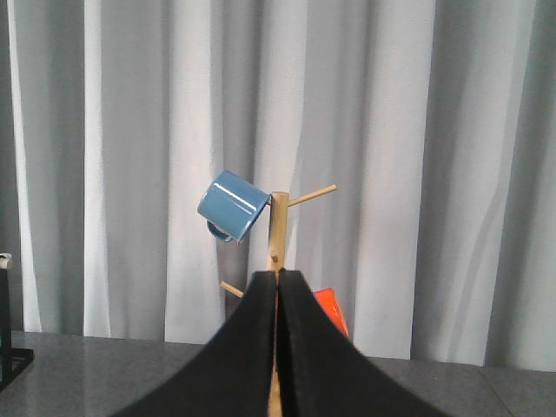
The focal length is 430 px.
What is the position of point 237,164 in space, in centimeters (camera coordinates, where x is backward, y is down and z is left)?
(-69.3, -5.5, 6.1)

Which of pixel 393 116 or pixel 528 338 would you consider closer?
pixel 393 116

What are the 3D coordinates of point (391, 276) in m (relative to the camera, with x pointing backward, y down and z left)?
(-0.677, 0.124, -0.183)

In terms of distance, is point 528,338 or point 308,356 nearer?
point 308,356

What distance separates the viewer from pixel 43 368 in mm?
622

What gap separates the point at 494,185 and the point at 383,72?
234 millimetres

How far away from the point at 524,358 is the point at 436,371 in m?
0.158

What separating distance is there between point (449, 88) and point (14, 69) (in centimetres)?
64.0

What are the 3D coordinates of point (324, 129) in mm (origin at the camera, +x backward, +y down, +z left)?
(-654, -106, -75)

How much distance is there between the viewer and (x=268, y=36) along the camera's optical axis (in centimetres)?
63.3

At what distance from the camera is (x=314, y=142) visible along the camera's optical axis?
0.655m

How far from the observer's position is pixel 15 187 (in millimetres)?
695

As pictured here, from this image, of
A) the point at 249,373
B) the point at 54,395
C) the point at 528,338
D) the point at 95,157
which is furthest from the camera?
the point at 528,338

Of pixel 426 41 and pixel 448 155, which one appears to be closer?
pixel 426 41

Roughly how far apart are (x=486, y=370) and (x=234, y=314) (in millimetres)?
740

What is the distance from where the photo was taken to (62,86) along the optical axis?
0.673m

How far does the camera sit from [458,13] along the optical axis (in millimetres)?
620

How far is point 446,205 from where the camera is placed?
666 mm

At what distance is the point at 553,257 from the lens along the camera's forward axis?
0.664 meters

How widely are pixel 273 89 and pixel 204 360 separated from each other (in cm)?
60.1

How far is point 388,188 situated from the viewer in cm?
65.0

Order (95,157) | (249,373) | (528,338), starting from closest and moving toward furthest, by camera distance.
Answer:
(249,373)
(95,157)
(528,338)

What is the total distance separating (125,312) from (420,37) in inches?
24.85
